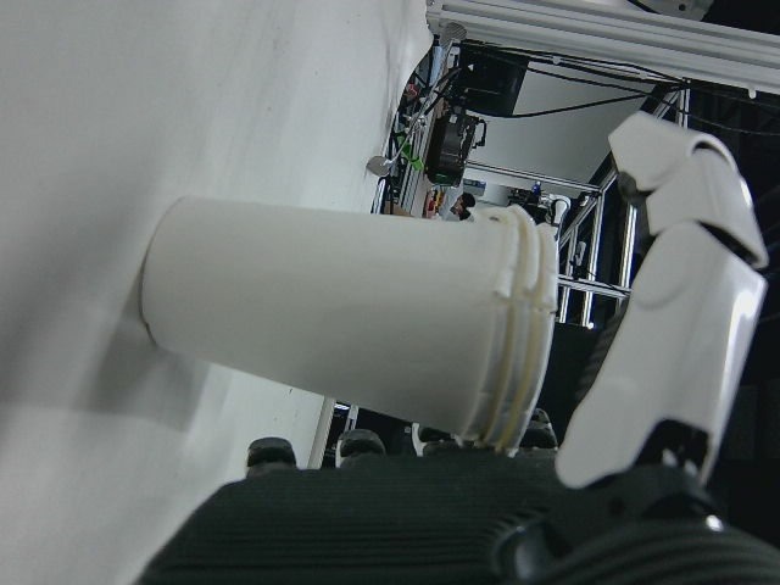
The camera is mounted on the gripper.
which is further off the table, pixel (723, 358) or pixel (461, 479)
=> Pixel (723, 358) is higher.
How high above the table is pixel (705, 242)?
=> Its height is 0.125m.
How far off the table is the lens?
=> The camera is at 0.087m.
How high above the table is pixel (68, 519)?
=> It's 0.000m up.
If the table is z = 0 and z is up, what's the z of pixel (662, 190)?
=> It's 0.121m up.
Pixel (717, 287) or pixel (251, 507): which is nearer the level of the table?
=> Pixel (251, 507) is lower.
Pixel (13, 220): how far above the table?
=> It's 0.000m up.
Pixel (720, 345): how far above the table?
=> Its height is 0.127m.
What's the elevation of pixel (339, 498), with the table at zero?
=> It's 0.079m up.
